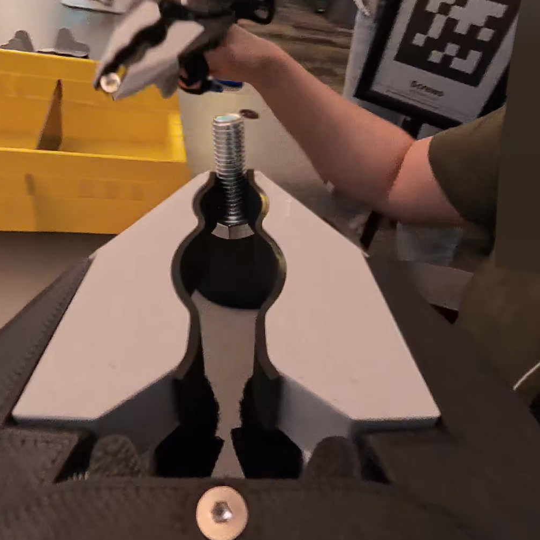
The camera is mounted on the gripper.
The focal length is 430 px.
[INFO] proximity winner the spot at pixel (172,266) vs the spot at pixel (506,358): spot at pixel (172,266)
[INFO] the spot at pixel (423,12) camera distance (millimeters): 696
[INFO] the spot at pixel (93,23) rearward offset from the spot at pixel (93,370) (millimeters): 839
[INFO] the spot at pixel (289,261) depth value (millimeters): 95
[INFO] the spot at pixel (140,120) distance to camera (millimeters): 533
